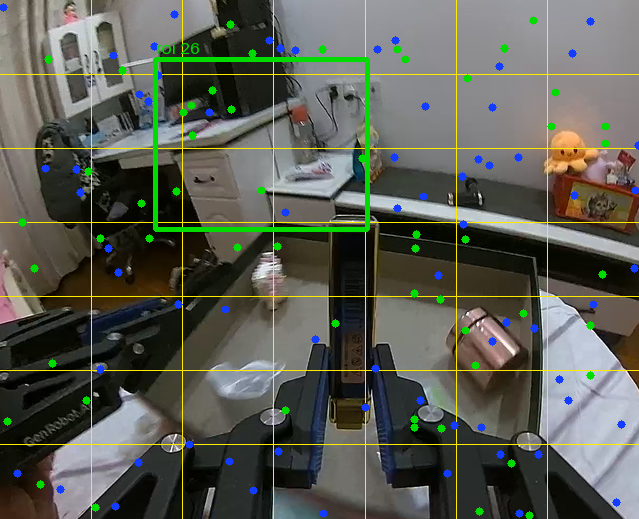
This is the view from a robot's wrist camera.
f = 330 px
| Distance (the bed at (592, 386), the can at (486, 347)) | 11.7 cm |
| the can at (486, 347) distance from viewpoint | 20.3 cm |
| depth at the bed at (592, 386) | 18.4 cm |
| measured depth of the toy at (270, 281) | 31.2 cm |
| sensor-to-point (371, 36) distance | 106.4 cm |
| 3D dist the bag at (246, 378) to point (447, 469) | 18.6 cm |
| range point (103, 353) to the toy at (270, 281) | 20.6 cm |
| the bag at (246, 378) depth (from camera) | 21.8 cm |
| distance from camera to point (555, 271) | 86.4 cm |
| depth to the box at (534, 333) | 20.0 cm |
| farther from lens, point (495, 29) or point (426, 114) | Point (426, 114) |
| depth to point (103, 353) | 11.1 cm |
